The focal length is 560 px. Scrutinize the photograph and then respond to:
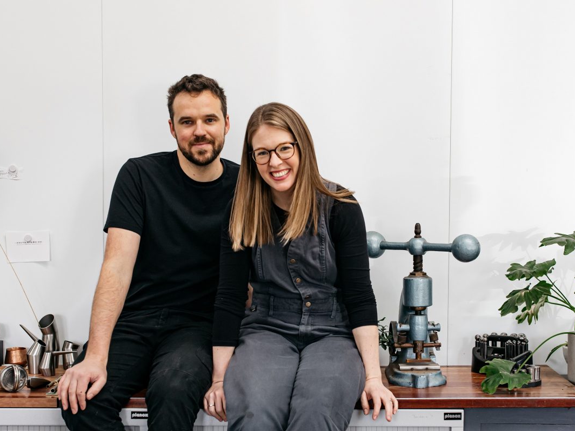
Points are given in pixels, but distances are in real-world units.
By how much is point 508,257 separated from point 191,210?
1.16 m

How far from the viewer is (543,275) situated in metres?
1.97

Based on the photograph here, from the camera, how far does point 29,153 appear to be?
6.78 feet

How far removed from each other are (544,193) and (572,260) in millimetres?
266

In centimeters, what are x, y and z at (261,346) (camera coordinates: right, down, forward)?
(-7, 37, 157)

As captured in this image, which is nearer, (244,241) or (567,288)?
(244,241)

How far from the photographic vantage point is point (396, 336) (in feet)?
5.84

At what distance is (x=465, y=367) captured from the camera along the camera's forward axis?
79.9 inches

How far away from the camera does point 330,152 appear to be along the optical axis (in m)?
2.05

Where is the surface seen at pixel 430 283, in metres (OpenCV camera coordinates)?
(0.45, 0.22, 1.78)

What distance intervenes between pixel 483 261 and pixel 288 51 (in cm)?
105

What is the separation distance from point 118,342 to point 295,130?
2.74 feet

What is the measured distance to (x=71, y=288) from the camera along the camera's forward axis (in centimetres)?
209

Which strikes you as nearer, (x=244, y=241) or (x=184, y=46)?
(x=244, y=241)

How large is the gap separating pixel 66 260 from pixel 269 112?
104 cm

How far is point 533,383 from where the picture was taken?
68.9 inches

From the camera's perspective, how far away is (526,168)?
2.05 meters

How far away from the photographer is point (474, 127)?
80.1 inches

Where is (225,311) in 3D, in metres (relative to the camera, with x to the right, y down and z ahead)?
(-0.18, 0.28, 1.64)

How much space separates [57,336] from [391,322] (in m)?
1.20

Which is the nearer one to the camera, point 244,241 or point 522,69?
point 244,241
